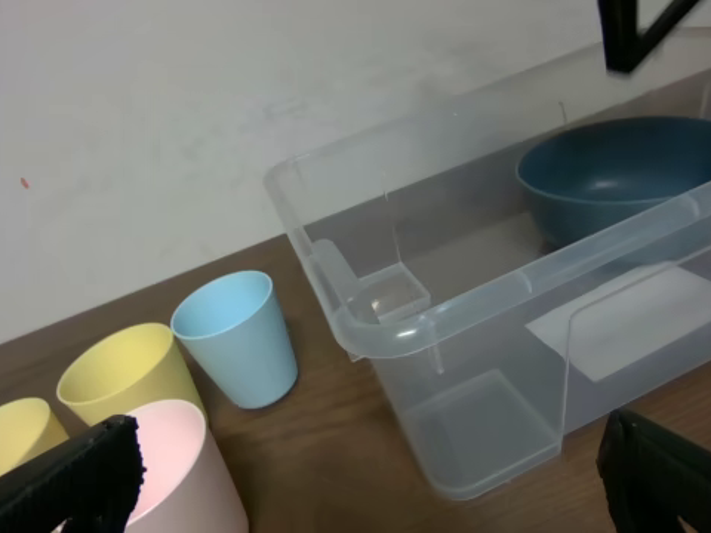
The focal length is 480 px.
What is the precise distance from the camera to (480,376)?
8.28 inches

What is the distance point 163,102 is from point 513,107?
0.37 metres

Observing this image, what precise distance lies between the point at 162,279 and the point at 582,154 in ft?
1.64

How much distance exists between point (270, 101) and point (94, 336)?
13.04 inches

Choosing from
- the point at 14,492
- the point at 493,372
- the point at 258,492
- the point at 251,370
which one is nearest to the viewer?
the point at 14,492

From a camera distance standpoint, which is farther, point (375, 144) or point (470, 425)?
point (375, 144)

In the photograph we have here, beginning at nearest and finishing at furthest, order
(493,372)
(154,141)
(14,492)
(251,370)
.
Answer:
(14,492), (493,372), (251,370), (154,141)

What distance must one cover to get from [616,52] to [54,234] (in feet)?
1.90

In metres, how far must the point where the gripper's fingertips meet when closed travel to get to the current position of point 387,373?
0.11

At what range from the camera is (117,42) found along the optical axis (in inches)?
19.43

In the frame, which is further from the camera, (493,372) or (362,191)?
(362,191)

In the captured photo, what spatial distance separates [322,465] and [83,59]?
0.47 m

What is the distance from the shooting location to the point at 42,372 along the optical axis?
504 mm

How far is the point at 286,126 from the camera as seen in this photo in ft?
1.86

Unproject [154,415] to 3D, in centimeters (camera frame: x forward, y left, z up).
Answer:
(26.7, 11.2, -8.3)

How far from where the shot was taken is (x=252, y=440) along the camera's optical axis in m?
0.34

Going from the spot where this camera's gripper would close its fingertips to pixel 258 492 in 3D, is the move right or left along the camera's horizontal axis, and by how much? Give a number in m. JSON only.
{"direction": "left", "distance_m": 0.061}

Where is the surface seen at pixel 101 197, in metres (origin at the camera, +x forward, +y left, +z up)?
(0.551, 0.291, 0.079)

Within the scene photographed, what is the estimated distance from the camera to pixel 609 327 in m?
0.23

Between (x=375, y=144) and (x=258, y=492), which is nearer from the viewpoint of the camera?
(x=258, y=492)

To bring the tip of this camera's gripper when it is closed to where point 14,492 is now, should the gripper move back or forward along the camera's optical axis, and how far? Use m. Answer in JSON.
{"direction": "back", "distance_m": 0.031}

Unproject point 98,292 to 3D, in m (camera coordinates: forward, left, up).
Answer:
(0.596, 0.318, -0.032)

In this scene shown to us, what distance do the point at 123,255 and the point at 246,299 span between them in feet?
0.97

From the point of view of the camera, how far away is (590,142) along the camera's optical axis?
448 mm

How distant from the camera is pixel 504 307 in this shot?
183 mm

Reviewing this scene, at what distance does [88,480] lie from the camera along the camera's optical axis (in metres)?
0.08

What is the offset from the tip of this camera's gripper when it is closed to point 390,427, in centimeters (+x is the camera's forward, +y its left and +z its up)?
(22.0, -2.3, -7.2)
